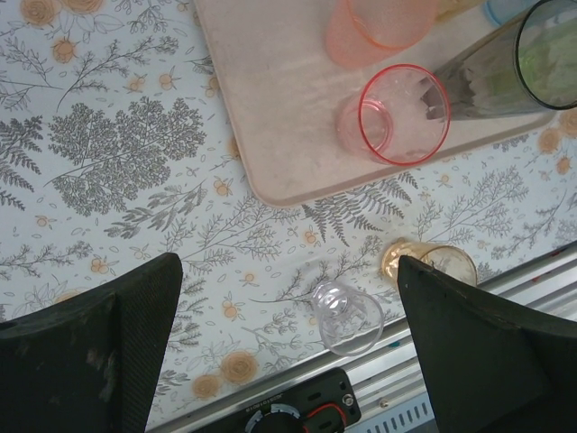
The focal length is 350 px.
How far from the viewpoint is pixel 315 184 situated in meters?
0.38

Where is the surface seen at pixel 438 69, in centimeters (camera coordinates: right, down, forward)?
(16.7, -16.0, 38.2)

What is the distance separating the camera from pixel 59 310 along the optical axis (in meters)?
0.09

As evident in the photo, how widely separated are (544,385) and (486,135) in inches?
16.29

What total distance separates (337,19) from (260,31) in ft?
0.29

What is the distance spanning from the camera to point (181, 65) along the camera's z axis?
13.61 inches

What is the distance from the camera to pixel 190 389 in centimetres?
38.5

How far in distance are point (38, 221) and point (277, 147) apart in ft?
0.81

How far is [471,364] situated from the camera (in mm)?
88

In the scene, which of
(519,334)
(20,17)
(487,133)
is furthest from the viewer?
(487,133)

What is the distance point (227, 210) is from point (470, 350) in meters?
0.30

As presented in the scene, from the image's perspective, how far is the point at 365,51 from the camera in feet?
0.98

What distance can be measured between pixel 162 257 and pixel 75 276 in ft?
0.90

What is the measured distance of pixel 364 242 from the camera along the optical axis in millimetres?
401

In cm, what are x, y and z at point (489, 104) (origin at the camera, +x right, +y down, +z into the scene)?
(17.6, -9.7, 30.2)

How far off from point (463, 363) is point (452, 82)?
321mm

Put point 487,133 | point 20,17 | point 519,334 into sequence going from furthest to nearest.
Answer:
point 487,133, point 20,17, point 519,334

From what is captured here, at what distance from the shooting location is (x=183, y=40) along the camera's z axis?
343 mm

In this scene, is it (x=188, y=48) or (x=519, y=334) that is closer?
(x=519, y=334)

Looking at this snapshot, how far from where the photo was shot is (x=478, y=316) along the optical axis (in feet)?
0.28

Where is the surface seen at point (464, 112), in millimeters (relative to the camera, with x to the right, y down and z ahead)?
(176, -103, 343)

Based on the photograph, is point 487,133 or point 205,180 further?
point 487,133

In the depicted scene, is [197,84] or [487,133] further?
[487,133]
